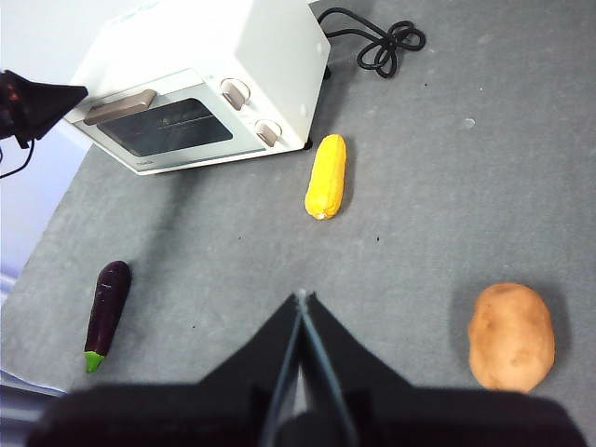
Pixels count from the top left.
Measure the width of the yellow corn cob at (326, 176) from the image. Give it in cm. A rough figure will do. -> about 4 cm
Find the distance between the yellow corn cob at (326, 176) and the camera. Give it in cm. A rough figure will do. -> about 53 cm
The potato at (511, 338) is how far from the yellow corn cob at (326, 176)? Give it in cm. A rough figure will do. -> about 29 cm
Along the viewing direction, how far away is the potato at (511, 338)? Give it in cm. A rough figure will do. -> about 32 cm
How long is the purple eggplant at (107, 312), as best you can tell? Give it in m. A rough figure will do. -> about 0.16 m
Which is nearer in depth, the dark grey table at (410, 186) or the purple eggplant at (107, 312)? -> the dark grey table
